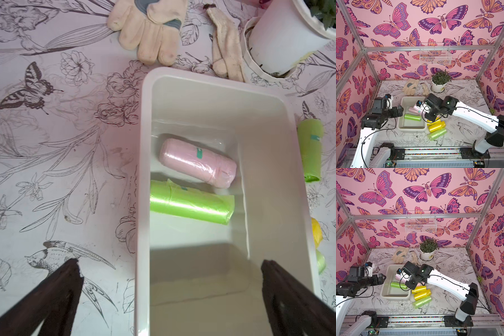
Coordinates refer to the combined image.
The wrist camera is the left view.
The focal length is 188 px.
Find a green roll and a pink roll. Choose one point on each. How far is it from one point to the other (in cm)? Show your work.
Green roll: at (188, 203), depth ≈ 29.4 cm
Pink roll: at (199, 163), depth ≈ 31.6 cm
Offset across the image ≈ 6.2 cm
Depth offset = 31.6 - 29.4 = 2.2 cm
Straight-line distance = √(offset across the image² + depth offset²) = √(6.2² + 2.2²) = 6.6 cm
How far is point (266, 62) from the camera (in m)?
0.419
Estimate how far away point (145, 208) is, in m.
0.179
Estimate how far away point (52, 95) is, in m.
0.310
